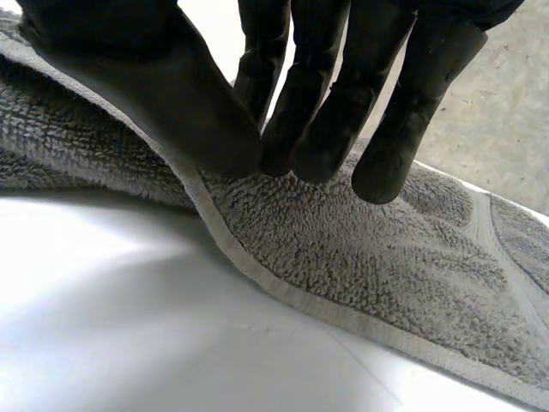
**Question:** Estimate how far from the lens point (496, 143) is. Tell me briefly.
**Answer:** Looks like 53.8 centimeters.

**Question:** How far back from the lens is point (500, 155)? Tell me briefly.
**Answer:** Somewhere near 53.4 centimeters.

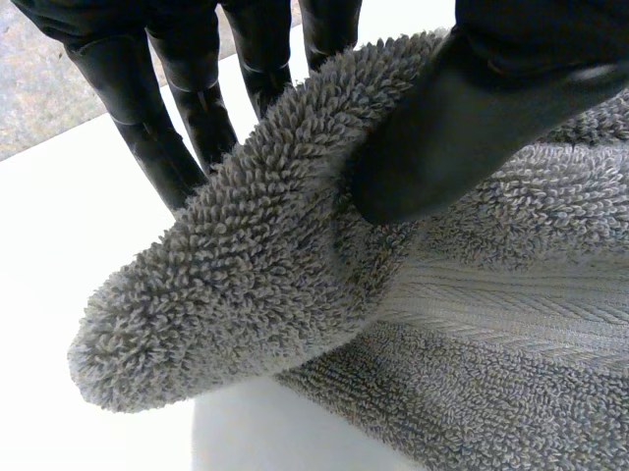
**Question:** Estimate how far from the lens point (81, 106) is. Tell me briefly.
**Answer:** Looks like 62.8 centimeters.

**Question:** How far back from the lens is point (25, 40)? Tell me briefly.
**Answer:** Somewhere near 55.7 centimeters.

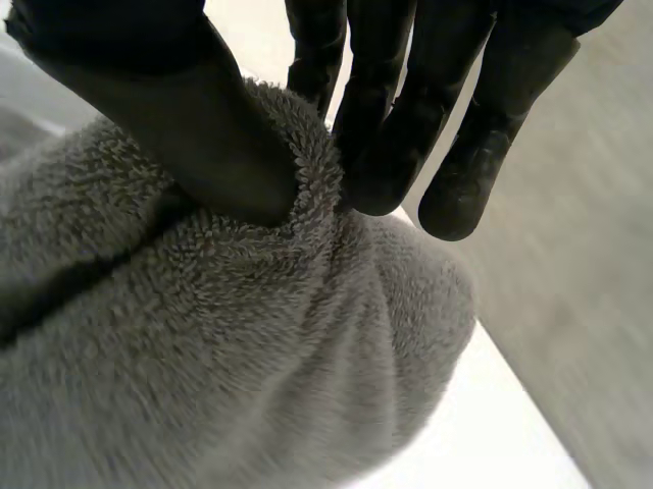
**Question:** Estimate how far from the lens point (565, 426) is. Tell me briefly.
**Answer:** Looks like 55.6 centimeters.

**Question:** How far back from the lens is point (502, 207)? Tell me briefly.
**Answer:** Somewhere near 67.6 centimeters.

